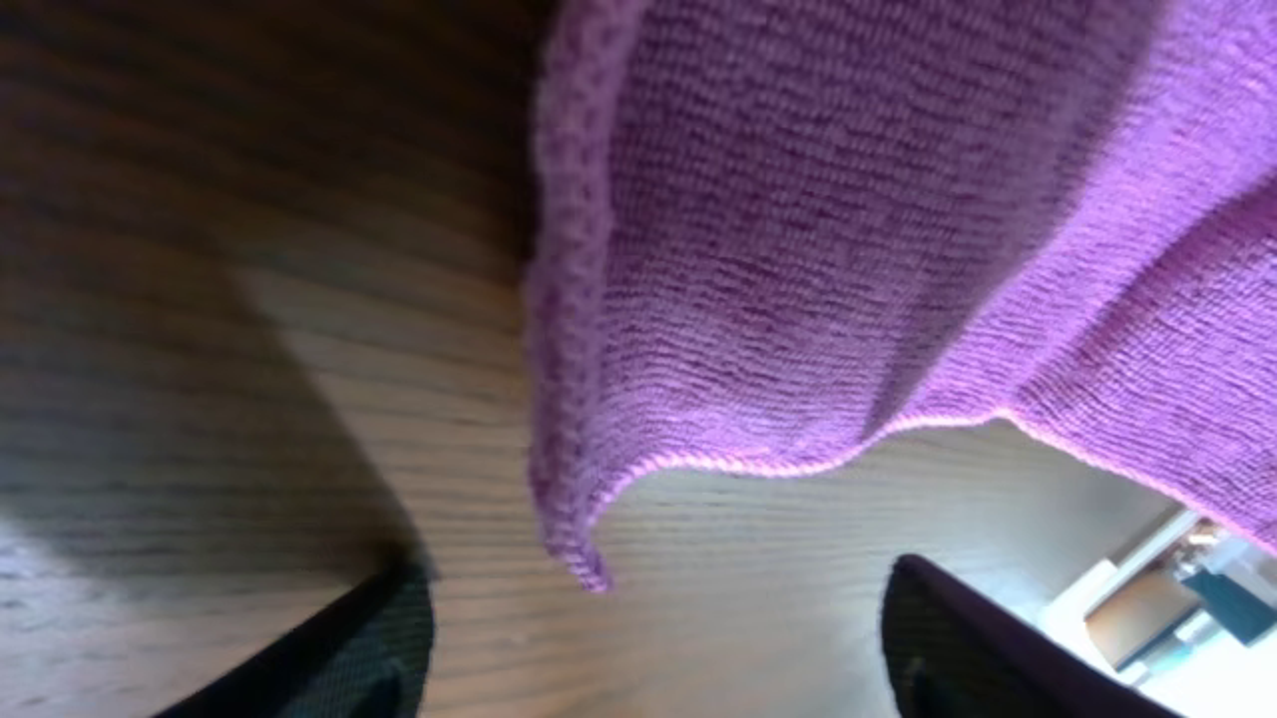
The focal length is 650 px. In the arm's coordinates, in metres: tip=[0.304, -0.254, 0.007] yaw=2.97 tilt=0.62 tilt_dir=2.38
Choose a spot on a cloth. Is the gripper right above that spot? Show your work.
Cloth: pixel (910, 208)
Spot straight below the gripper: (581, 496)
Offset right in the picture: about 0.044 m
Offset up in the picture: about 0.047 m
Picture right, in the arm's axes = (cos(yaw), sin(yaw)) = (cos(2.97), sin(2.97)) = (-0.985, 0.171)
Picture up, in the arm's axes = (-sin(yaw), cos(yaw)) = (-0.171, -0.985)
Move = offset right * picture right + offset up * picture up = 0.044 * (-0.985, 0.171) + 0.047 * (-0.171, -0.985) = (-0.051, -0.039) m
Goal = tip + move = (0.304, -0.254) + (-0.051, -0.039) = (0.253, -0.293) m
Distance to move = sqrt((-0.051)^2 + (-0.039)^2) = 0.064 m
Lined up (within 0.02 m)? 0.064 >= 0.02, so no
